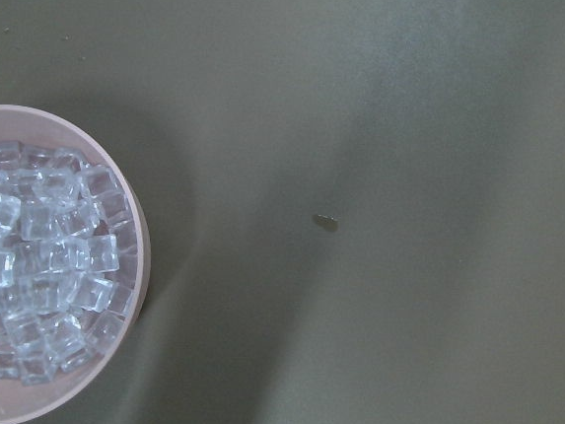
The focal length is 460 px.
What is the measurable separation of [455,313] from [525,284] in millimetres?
59

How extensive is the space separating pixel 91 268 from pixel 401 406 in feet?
0.829

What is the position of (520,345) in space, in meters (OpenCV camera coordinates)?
(0.182, 0.103, 0.353)

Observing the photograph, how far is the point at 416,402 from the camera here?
13.84 inches

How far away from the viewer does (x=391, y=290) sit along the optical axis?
0.362 metres

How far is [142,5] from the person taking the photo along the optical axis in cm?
39.8

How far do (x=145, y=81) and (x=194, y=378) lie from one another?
25.1 cm

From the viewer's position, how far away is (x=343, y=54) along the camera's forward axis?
386mm

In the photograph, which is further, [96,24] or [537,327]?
[96,24]

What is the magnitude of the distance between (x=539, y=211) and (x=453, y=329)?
11.6 cm

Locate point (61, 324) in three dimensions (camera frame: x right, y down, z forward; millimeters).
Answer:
(-154, 79, 314)

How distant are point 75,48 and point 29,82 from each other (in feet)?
0.164

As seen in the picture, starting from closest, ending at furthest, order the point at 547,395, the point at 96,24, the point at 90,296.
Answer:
the point at 90,296 → the point at 547,395 → the point at 96,24

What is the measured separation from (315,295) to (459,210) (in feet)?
0.439

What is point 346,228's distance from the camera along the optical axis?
1.211 ft

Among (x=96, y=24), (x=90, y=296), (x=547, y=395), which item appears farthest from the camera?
(x=96, y=24)

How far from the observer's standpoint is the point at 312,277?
36.6 centimetres

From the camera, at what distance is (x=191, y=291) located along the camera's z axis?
1.208 ft

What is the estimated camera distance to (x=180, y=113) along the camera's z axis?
0.385 meters

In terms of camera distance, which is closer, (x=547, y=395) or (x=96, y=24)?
(x=547, y=395)

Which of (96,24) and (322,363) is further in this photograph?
(96,24)

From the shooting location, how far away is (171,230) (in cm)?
37.5

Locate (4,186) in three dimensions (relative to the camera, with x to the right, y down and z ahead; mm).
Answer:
(-196, -18, 316)
